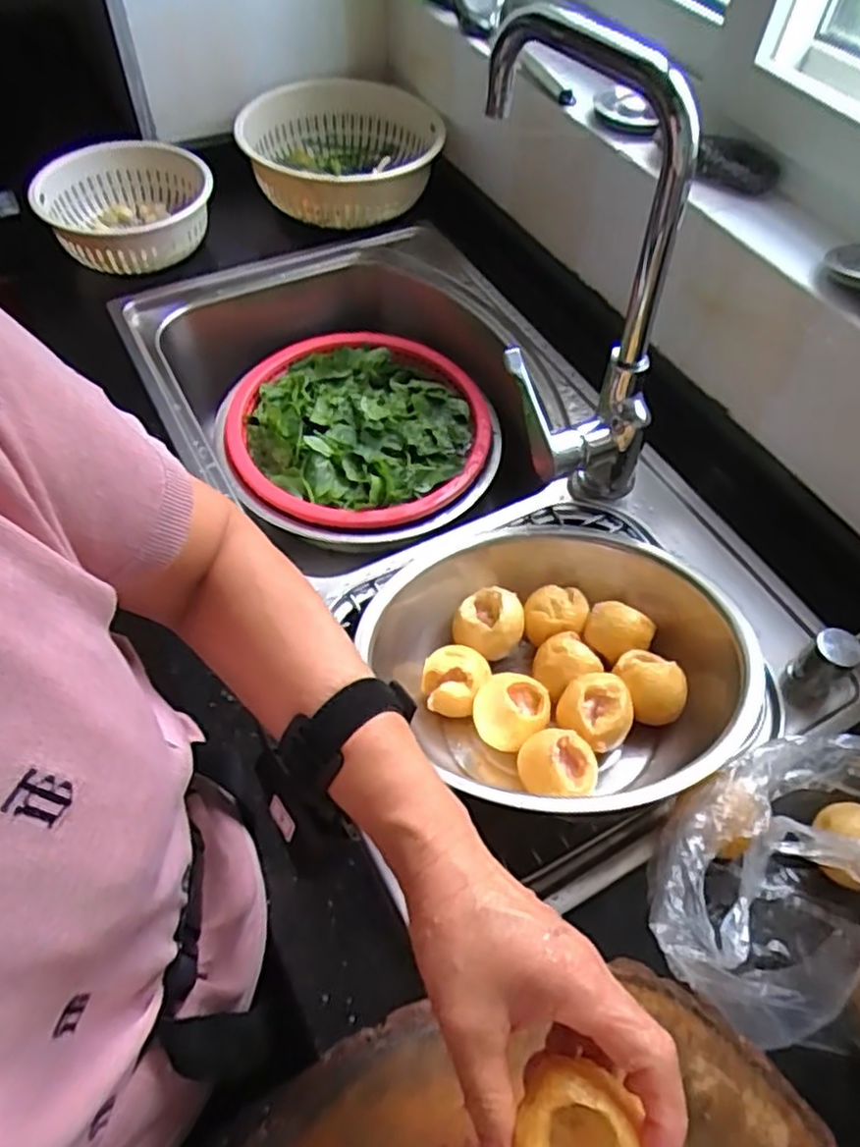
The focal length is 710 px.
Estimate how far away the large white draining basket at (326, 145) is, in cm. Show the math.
Endpoints: (234, 140), (445, 140)
Actual size ≈ 29.6 cm
Size in pixels = 445 - 234 = 211 px
Distance = focal length · actual size / size in pixels = 710 · 29.6 / 211 = 99.6 cm
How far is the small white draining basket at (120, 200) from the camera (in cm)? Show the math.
Endpoints: (26, 196), (211, 196)
Actual size ≈ 23.9 cm
Size in pixels = 211 - 26 = 185 px
Distance = focal length · actual size / size in pixels = 710 · 23.9 / 185 = 91.7 cm
